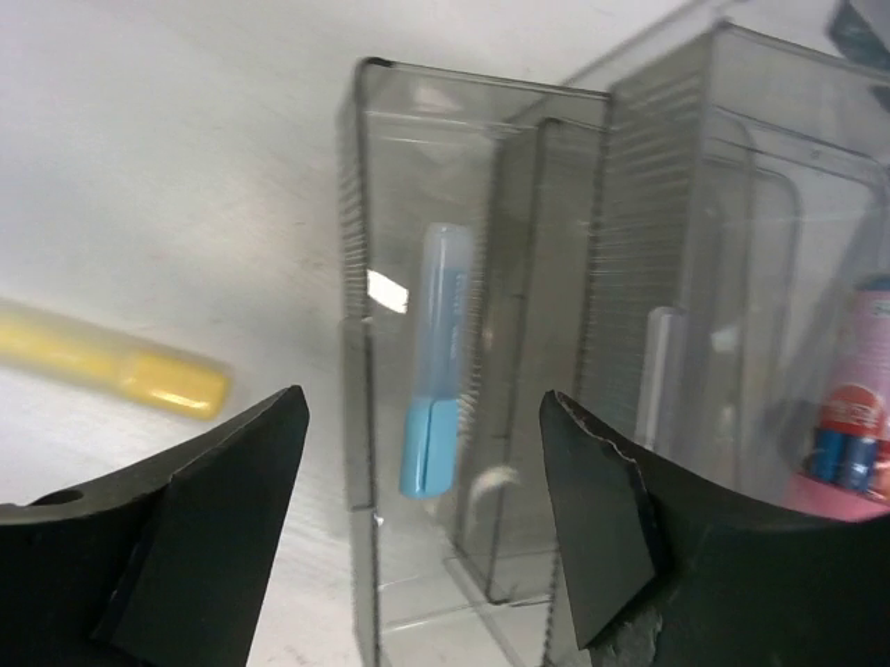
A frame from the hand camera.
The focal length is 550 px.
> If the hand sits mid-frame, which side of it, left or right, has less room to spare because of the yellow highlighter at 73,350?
Left
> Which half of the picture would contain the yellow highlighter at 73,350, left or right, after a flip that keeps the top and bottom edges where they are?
Right
